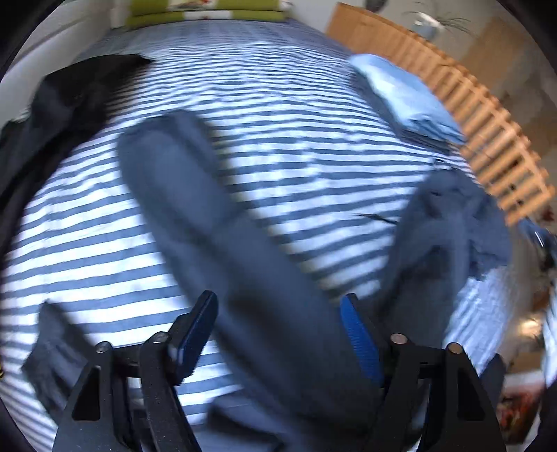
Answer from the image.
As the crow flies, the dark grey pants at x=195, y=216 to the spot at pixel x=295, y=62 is 47.6 cm.
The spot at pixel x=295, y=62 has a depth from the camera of 39.5 cm.
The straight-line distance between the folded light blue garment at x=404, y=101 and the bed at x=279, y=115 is 24.4 cm.
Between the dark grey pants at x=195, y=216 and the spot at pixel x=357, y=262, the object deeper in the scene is the spot at pixel x=357, y=262.
